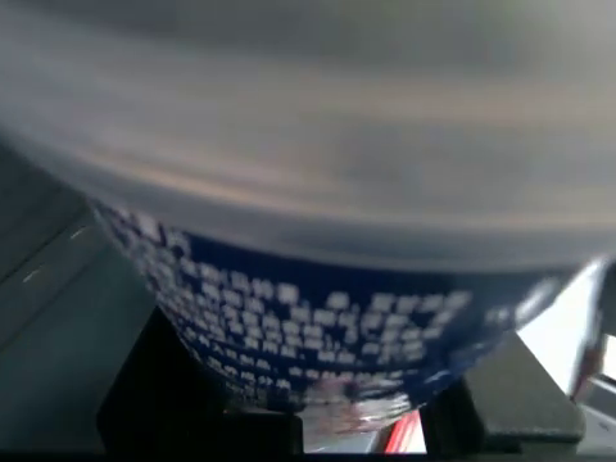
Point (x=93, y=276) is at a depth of 36.0 centimeters.
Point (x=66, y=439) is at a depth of 28.1 centimeters.
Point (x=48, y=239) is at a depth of 32.4 centimeters.
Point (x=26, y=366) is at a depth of 30.8 centimeters.
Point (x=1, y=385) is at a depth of 29.7 centimeters.
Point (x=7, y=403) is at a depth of 29.0 centimeters.
